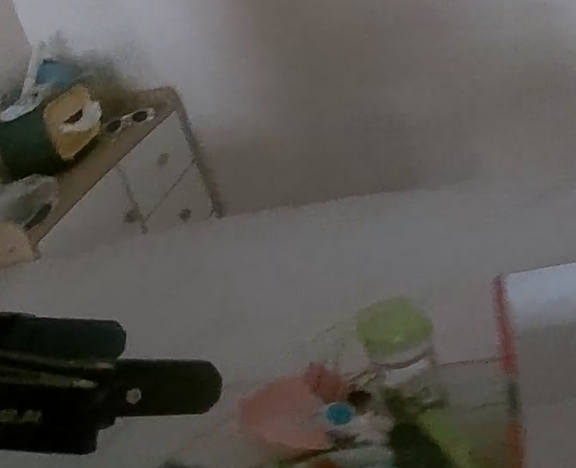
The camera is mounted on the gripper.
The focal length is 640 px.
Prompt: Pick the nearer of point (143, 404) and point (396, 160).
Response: point (143, 404)

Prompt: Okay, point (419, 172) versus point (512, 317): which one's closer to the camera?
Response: point (512, 317)

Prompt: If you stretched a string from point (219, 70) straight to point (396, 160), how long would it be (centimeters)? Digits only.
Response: 44.3

